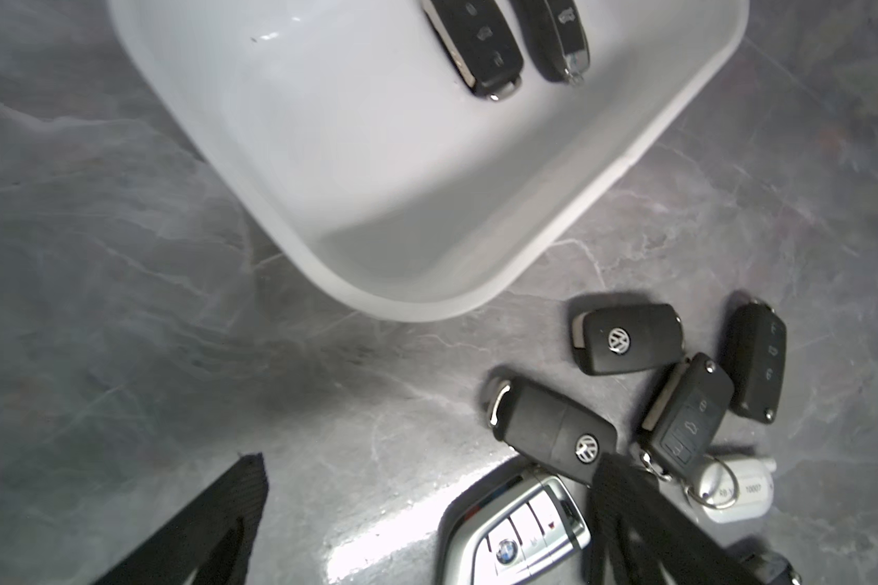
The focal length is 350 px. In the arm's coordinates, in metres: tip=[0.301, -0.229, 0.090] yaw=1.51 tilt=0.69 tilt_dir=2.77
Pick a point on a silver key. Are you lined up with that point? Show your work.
Silver key: at (516, 539)
Spot straight below the gripper: (400, 415)
Error right in the image: about 0.057 m
Error up in the image: about -0.056 m
Image right, in the arm's axes = (cos(yaw), sin(yaw)) = (cos(1.51), sin(1.51)) = (0.061, 0.998)
Image up, in the arm's axes = (-sin(yaw), cos(yaw)) = (-0.998, 0.061)
Move = error right * image right + error up * image up = 0.057 * (0.061, 0.998) + (-0.056) * (-0.998, 0.061) = (0.059, 0.053) m
Goal = tip + move = (0.301, -0.229) + (0.059, 0.053) = (0.360, -0.176) m
Length of the move = sqrt(0.059^2 + 0.053^2) = 0.079 m
Lined up (within 0.02 m)? 0.079 >= 0.02, so no
